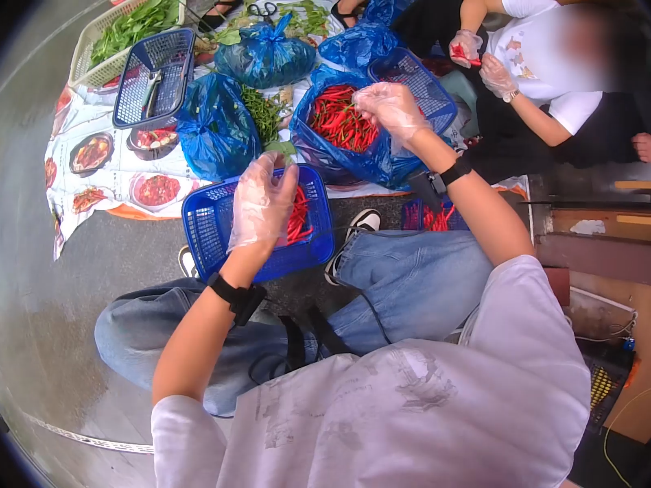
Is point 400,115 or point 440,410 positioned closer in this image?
point 440,410

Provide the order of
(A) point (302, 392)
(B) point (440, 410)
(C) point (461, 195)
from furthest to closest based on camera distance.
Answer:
1. (C) point (461, 195)
2. (A) point (302, 392)
3. (B) point (440, 410)

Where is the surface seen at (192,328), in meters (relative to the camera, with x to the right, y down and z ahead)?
(-0.168, 0.105, 0.271)

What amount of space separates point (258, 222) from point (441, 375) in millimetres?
298

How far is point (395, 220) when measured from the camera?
2.872ft

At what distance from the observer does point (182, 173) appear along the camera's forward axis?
0.666m

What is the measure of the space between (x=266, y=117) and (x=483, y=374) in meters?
0.810

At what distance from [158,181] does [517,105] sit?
1088 millimetres

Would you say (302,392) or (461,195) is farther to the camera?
(461,195)

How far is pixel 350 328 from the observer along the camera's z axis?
468mm

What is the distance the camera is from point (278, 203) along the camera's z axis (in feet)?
1.130

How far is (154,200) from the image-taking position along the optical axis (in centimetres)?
65.2

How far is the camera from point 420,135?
316 mm

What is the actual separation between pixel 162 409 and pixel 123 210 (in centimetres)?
67.6

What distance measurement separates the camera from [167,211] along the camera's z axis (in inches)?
25.74

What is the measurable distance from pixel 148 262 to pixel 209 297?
1.822 feet

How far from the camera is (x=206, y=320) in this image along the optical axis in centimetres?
27.6

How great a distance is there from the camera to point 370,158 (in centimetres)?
70.4

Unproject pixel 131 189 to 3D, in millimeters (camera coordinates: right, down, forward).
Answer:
(-632, -176, 618)

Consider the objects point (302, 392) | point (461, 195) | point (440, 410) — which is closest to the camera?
point (440, 410)

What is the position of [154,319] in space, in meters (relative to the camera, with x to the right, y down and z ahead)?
(-0.262, 0.113, 0.303)

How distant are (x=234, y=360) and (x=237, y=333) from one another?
5.2 centimetres
